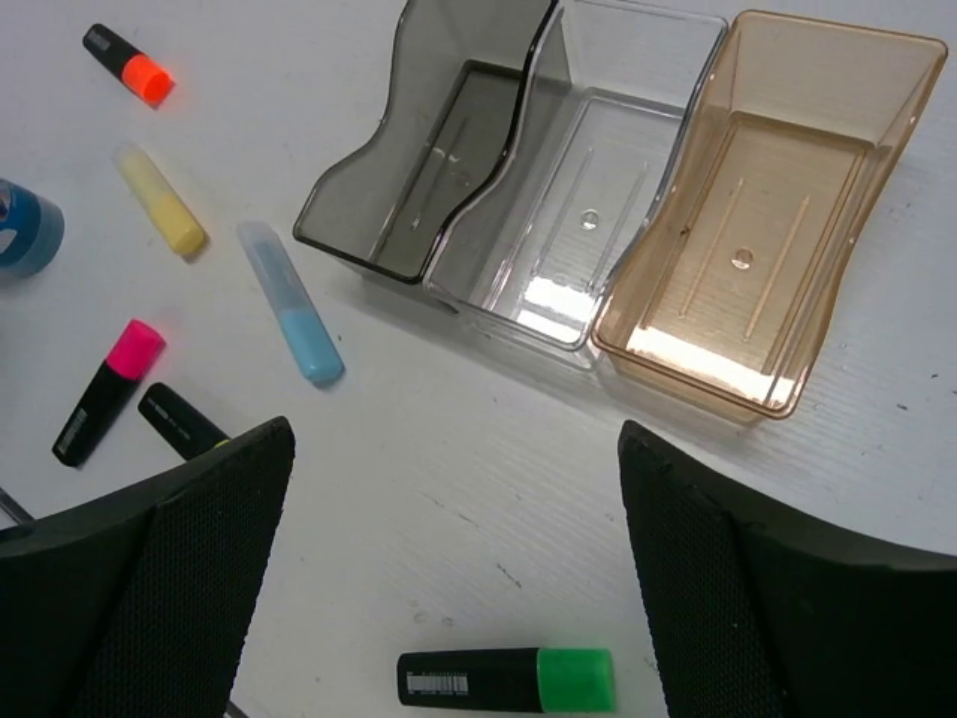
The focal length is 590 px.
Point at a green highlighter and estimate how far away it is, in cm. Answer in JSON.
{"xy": [506, 679], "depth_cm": 26.8}
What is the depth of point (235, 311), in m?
0.378
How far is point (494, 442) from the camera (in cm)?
30.8
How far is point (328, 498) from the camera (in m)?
0.331
